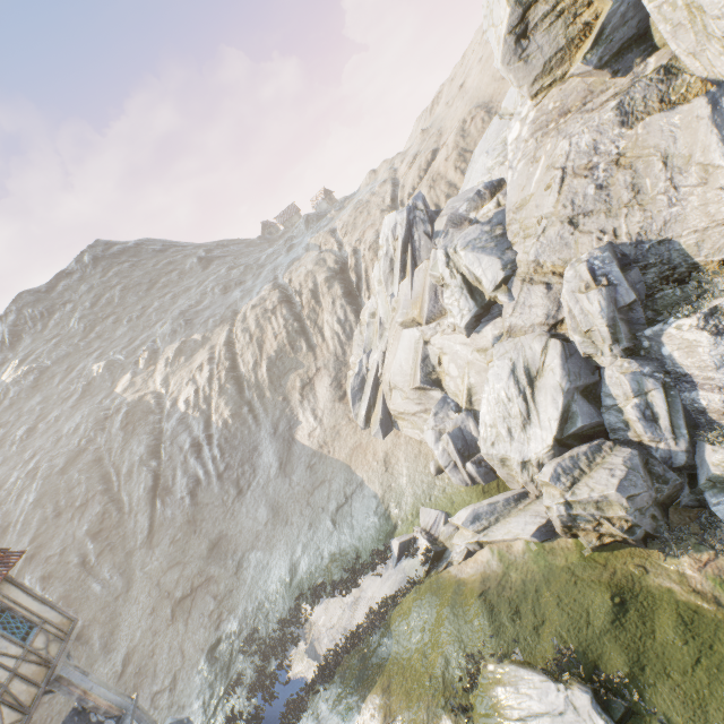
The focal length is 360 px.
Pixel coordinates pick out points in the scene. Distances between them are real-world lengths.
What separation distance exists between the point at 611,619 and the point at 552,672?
225 cm

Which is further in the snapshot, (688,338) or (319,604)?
(319,604)

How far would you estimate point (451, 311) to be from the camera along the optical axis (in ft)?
67.1

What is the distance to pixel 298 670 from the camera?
17.5m

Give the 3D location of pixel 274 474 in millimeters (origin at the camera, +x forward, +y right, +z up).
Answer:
(29797, -7216, -9265)

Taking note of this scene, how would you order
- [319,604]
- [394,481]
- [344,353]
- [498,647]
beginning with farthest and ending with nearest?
1. [344,353]
2. [394,481]
3. [319,604]
4. [498,647]

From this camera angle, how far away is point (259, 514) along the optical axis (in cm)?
2789

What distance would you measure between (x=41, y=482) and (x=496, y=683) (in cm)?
5023

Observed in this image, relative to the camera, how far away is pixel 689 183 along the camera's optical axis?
1191cm

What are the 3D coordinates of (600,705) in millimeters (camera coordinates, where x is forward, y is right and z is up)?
(8898, 5854, -8440)

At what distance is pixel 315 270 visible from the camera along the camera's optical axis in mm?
45281

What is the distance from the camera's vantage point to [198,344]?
170 feet

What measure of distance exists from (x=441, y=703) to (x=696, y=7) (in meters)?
22.9

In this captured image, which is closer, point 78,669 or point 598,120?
point 78,669

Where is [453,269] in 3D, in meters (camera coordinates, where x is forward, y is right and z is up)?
(20.14, 5.07, 5.13)

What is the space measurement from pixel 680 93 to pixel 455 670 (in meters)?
21.0

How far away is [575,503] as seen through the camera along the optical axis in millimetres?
12344

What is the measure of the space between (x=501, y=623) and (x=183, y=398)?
131ft

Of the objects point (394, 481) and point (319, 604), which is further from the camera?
point (394, 481)

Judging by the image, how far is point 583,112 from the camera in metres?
15.4

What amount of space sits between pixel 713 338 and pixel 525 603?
34.4ft

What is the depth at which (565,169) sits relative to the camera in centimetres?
1549

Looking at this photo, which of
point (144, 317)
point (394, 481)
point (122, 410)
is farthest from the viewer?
point (144, 317)
